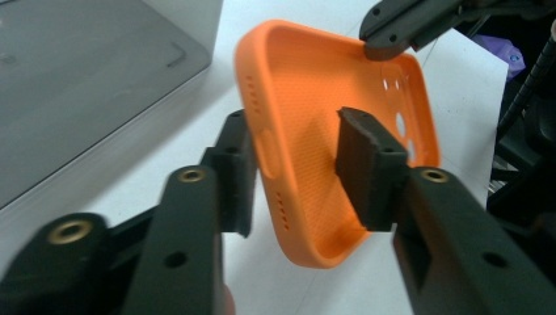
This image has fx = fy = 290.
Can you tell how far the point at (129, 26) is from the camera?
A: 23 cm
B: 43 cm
A
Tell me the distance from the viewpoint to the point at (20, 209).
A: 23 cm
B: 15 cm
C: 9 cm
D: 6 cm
B
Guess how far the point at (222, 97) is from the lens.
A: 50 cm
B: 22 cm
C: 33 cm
B
